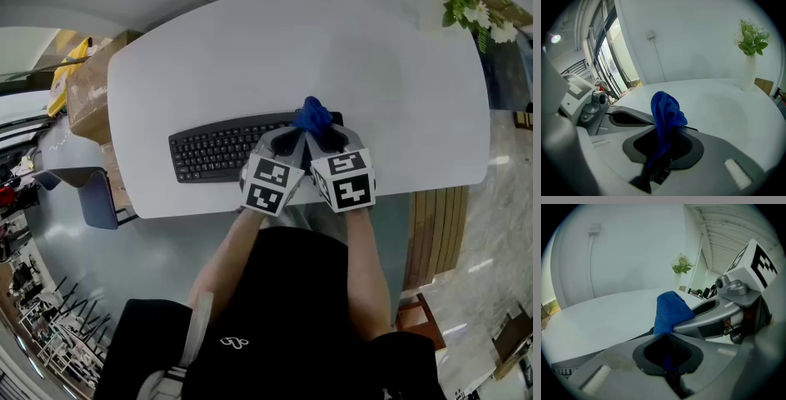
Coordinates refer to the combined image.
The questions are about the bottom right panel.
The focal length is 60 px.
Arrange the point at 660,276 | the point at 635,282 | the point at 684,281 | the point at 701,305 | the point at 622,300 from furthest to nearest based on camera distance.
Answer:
the point at 684,281, the point at 660,276, the point at 635,282, the point at 622,300, the point at 701,305

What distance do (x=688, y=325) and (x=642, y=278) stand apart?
2.040ft

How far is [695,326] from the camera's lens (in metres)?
0.07

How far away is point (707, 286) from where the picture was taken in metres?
3.61

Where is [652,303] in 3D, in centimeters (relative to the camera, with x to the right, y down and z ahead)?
(-6.7, 0.4, 30.1)

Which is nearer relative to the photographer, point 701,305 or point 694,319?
point 694,319

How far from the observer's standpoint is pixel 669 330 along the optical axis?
0.307 ft

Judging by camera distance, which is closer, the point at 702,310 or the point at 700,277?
the point at 702,310

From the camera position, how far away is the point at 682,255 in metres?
0.32

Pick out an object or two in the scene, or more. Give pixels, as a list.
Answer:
- cloth [669, 309]

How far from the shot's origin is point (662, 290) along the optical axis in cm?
53.8

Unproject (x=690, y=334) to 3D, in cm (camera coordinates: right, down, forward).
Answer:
(3.7, 4.5, 7.4)

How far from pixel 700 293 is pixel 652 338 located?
3.96m

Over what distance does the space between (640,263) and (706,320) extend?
633mm

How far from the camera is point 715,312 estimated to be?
60 millimetres

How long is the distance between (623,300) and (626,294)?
0.352 ft

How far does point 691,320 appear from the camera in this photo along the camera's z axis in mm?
75

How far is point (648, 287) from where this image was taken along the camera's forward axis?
664 millimetres
